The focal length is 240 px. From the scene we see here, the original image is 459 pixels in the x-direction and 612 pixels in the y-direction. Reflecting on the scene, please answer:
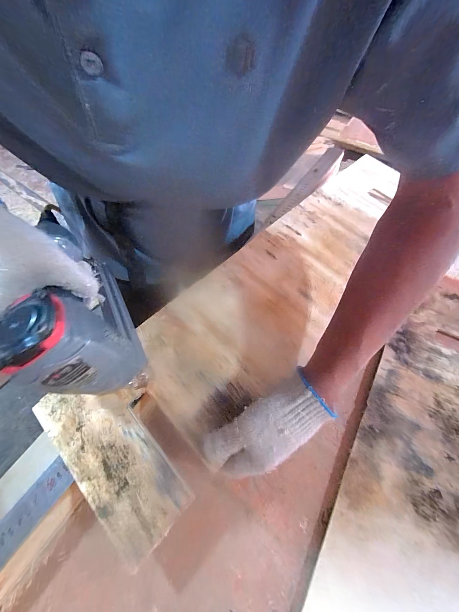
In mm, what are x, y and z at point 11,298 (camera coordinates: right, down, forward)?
(-176, -6, 198)

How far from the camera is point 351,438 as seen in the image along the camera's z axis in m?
0.321

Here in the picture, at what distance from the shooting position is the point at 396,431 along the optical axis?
317mm

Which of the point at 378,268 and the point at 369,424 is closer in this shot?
the point at 378,268

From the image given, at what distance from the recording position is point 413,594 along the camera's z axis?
24.7cm

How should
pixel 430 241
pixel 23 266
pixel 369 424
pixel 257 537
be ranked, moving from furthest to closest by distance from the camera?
pixel 369 424 > pixel 257 537 > pixel 430 241 > pixel 23 266

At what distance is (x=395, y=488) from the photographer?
28.9 centimetres

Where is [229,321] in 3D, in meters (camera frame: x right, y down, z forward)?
(0.000, 0.022, 0.347)

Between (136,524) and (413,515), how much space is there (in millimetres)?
303

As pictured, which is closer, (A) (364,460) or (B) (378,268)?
(B) (378,268)

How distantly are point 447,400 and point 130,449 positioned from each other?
410 mm

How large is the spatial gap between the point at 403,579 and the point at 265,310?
0.321m

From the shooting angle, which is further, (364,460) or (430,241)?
(364,460)

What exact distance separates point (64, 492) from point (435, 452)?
0.443 m

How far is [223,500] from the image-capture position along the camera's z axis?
30.2 cm

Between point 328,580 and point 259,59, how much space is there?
465 millimetres

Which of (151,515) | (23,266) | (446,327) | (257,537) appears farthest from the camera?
(446,327)

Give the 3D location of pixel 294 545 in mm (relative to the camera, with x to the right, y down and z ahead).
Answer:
(74, 273, 279)

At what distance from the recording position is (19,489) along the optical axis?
0.960 m

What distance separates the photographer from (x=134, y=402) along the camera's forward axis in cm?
29.8

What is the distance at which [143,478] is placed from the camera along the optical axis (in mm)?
261

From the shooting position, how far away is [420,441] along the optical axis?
31.0 centimetres
